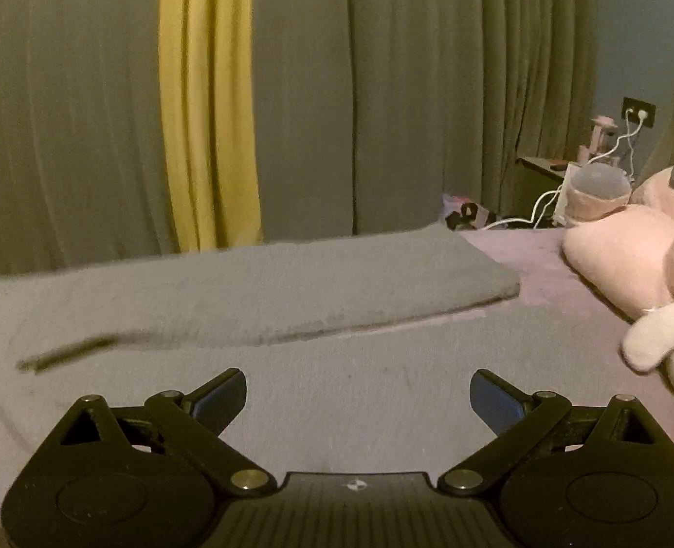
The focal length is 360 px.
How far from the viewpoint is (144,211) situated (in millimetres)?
1213

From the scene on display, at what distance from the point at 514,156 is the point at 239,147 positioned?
3.518 ft

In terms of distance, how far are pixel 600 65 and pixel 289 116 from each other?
1.476 meters

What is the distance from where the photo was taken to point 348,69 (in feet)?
3.471

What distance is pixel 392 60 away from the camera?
1.067 meters

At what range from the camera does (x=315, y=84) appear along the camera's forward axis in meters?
1.070

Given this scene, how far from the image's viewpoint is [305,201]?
4.091ft

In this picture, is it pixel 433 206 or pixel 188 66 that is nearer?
pixel 188 66

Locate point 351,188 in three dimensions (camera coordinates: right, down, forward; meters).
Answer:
(0.049, -0.301, 1.252)

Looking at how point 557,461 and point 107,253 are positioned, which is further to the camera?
point 107,253

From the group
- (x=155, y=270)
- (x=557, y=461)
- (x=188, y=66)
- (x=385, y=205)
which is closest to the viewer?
(x=557, y=461)

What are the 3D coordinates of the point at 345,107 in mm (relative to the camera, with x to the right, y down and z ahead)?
(21, -552, 1117)

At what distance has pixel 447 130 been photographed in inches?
49.01

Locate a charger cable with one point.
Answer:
(547, 201)

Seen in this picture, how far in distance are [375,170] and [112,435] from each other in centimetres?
125.6

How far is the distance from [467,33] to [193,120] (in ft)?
3.306

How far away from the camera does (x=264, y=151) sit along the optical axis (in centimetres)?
114.8

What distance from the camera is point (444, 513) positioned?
46 millimetres
